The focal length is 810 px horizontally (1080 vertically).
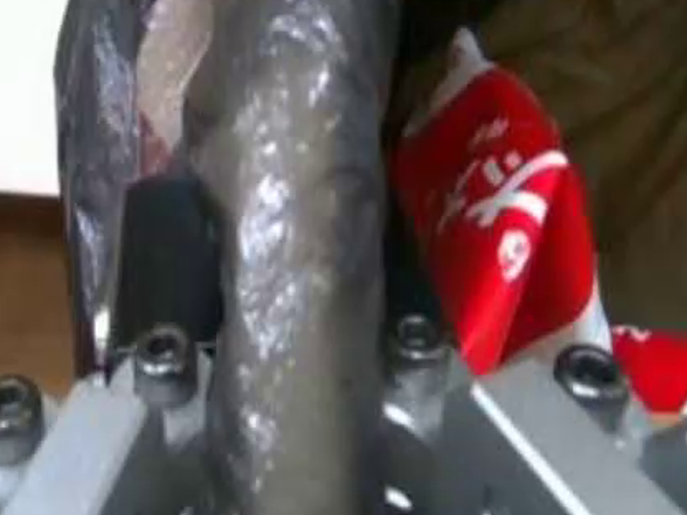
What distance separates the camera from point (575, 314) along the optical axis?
0.203 metres

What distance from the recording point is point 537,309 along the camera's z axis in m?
0.203

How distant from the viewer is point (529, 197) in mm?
190

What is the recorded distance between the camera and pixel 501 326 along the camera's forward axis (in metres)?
0.186

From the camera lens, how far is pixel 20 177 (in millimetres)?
336

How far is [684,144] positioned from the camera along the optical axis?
0.865 feet

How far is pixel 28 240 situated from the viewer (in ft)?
2.021

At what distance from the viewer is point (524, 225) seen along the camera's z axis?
0.619 ft

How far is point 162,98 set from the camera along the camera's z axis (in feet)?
0.487
